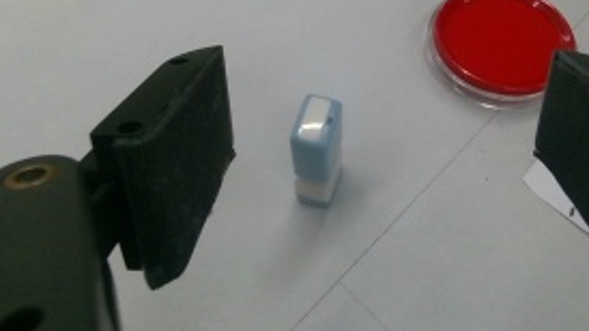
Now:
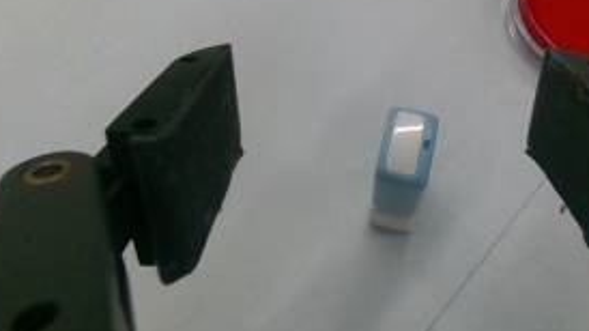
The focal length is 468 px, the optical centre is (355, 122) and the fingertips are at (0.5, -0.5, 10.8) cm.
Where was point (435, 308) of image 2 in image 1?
[343, 266]
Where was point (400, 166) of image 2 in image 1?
[309, 135]
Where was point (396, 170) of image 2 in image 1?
[306, 138]
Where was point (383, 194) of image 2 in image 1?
[301, 162]
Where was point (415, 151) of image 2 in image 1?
[322, 125]
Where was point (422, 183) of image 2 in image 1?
[325, 148]
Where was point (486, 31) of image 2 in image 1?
[409, 55]
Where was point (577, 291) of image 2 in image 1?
[459, 256]
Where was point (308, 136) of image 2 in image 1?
[255, 129]
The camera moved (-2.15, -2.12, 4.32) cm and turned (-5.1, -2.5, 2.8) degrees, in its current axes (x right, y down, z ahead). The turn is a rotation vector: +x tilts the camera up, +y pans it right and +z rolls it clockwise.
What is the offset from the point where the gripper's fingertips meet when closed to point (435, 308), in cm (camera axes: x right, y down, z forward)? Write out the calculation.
Same point in image 1: (343, 266)
Lens distortion: small
Corrected for the turn = (343, 266) rotated by (5.1, 2.5, -2.8) degrees = (369, 221)
Shift in y = 221 - 308 = -87 px
Pixels from centre = 221 - 122 = 99 px
Depth = (focal length * move down - pixels from centre * move ahead) / shift = (468 * (-2.12) - 99 * 4.32) / (-87) = (-992.16 - 427.68) / (-87) = -1419.84 / (-87) = 16.3 cm
Right of the camera = (x - centre x) * depth / focal length = (435 - 355) * 16.3 / 468 = 2.8 cm
Down from the camera = (y - centre y) * depth / focal length = (308 - 122) * 16.3 / 468 = 6.5 cm
From the fingertips = (right, down, depth) - fingertips = (2.8, 6.5, 16.3) - (0.5, -0.5, 10.8) = (2.3, 7.0, 5.5) cm
Is that point where the fingertips would close? no
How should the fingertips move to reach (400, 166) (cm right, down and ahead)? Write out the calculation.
Same point in image 1: (309, 135)
Lens distortion: small
Corrected for the turn = (309, 135) rotated by (5.1, 2.5, -2.8) degrees = (329, 95)
Shift in x = 329 - 400 = -71 px
Pixels from centre = 329 - 355 = -26 px
Depth = (focal length * move right - pixels from centre * move ahead) / shift = (468 * (-2.15) - (-26) * 4.32) / (-71) = (-1006.2 - (-112.32)) / (-71) = -893.88 / (-71) = 12.6 cm
Right of the camera = (x - centre x) * depth / focal length = (400 - 355) * 12.6 / 468 = 1.2 cm
Down from the camera = (y - centre y) * depth / focal length = (166 - 122) * 12.6 / 468 = 1.2 cm
From the fingertips = (right, down, depth) - fingertips = (1.2, 1.2, 12.6) - (0.5, -0.5, 10.8) = (0.7, 1.7, 1.8) cm
Is that point where the fingertips would close? no
